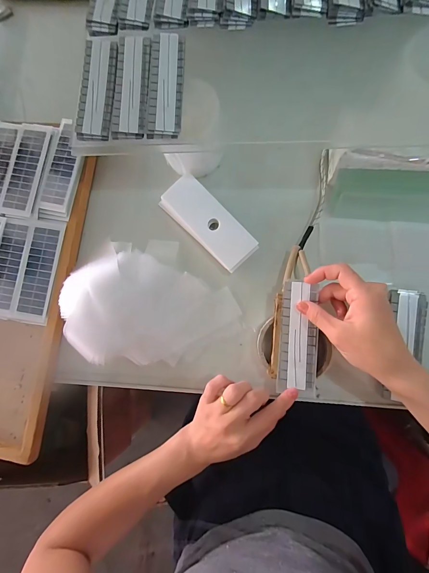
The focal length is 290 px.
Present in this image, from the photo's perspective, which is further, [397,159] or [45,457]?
[45,457]

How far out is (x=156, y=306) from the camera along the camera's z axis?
0.40m

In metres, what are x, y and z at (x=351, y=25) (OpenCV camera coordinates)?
(0.160, -0.303, 0.338)

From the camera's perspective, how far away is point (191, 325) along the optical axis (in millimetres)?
401

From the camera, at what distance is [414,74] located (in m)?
0.32

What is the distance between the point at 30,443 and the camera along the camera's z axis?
1.289ft

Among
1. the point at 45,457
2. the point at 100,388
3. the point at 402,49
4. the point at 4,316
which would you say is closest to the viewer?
the point at 402,49

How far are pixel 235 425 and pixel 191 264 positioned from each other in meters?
0.21

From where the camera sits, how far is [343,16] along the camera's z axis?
333mm

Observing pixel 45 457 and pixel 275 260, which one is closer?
pixel 275 260

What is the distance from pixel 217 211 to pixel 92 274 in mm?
191

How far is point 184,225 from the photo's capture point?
16.13 inches

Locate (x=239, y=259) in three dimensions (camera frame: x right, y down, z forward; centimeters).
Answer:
(3.4, -3.6, 39.0)

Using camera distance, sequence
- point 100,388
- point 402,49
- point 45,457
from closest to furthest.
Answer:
point 402,49, point 100,388, point 45,457

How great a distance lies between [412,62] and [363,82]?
1.96 inches

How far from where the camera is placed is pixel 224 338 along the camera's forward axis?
0.40 meters

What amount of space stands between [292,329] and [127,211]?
1.209ft

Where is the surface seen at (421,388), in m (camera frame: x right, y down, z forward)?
(0.197, 0.097, 0.276)

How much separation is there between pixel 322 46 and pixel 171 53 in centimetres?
18.2

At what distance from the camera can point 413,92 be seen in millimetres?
324

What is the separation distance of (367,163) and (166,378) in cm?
37.4

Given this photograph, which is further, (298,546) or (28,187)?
(28,187)

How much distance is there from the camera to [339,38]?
13.44 inches
